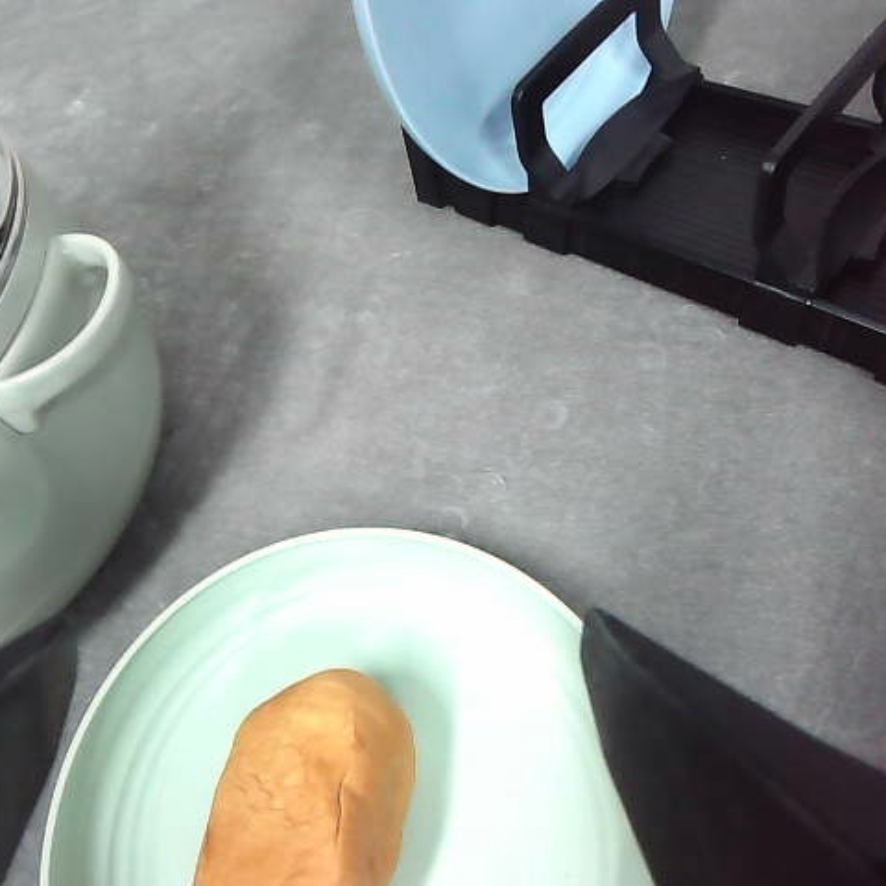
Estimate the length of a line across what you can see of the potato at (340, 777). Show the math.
Real size ≈ 6.1 cm
Opposite edges: (220, 777), (414, 777)
Apparent size = 414 − 220 = 194 px
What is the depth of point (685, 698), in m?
0.10
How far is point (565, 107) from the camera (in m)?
0.41
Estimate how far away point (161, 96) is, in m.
0.58
